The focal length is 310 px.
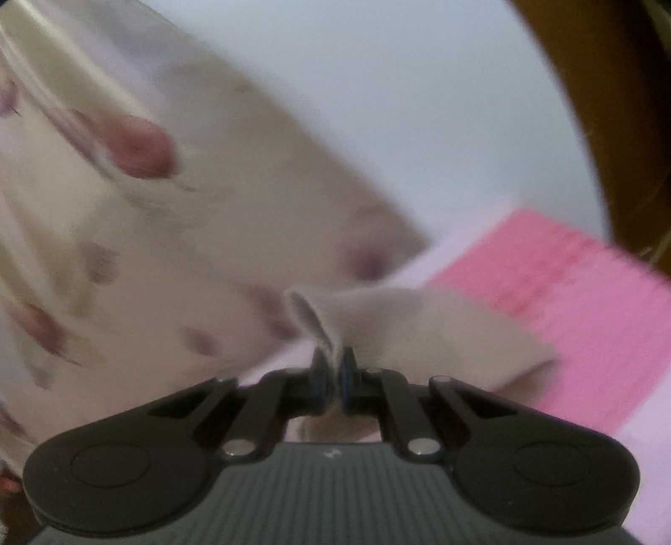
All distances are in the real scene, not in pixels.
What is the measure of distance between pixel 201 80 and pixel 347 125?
219mm

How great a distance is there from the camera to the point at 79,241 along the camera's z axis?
16.91 inches

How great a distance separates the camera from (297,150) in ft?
1.340

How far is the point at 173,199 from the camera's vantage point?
39.3 centimetres

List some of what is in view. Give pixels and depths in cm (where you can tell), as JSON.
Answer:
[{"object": "white wall", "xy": [398, 105], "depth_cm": 40.6}, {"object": "beige garment", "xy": [419, 332]}, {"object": "pink cloth", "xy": [567, 294], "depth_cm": 23.6}]

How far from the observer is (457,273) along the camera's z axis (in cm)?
38.0

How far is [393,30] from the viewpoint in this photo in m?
0.358

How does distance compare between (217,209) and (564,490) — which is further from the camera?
(217,209)

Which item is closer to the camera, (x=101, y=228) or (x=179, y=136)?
(x=179, y=136)

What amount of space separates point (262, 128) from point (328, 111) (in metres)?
0.094

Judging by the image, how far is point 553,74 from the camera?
38.0 centimetres

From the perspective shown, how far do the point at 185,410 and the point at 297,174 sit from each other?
0.390m

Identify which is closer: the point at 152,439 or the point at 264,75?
the point at 152,439

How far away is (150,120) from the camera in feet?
1.173

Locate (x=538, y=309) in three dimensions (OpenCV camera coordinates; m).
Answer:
(0.191, 0.033, 0.251)

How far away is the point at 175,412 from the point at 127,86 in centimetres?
48.7

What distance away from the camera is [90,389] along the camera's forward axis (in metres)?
0.563

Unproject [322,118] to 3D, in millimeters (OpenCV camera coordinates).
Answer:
(-19, -216, 405)
